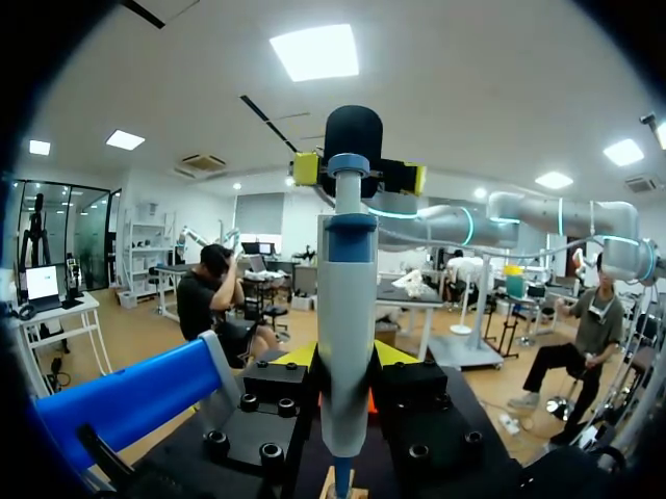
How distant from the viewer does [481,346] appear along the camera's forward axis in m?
2.07

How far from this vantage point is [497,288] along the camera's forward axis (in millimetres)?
3766

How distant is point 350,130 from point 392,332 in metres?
2.30

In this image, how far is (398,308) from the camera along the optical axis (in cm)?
305.0

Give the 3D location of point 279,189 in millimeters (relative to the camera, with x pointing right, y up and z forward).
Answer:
(-1599, 1766, 5168)

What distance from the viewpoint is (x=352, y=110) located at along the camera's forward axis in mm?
211

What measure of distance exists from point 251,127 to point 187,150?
1.32 meters

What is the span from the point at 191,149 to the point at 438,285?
5.49m

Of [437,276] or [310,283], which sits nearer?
[310,283]

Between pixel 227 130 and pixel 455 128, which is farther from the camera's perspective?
pixel 227 130

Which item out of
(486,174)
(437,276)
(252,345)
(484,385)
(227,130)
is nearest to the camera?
(252,345)

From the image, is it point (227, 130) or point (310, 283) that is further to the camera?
point (310, 283)

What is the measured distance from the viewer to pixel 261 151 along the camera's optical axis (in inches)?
120.05

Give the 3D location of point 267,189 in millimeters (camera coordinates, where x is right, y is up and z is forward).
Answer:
(-1894, 1775, 5129)

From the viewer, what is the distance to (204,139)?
235.0cm

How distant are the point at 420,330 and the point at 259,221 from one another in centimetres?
463.7

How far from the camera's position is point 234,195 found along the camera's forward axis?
18.782ft

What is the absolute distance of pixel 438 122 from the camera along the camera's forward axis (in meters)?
1.99

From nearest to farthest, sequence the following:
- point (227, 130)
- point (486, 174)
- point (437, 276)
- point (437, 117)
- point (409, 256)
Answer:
point (437, 117), point (227, 130), point (486, 174), point (437, 276), point (409, 256)

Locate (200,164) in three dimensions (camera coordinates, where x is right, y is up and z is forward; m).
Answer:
(-2.698, 1.805, 3.242)

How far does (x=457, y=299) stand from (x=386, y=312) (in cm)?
221.9

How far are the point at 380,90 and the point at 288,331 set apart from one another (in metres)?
3.02

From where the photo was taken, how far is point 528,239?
14.727 ft
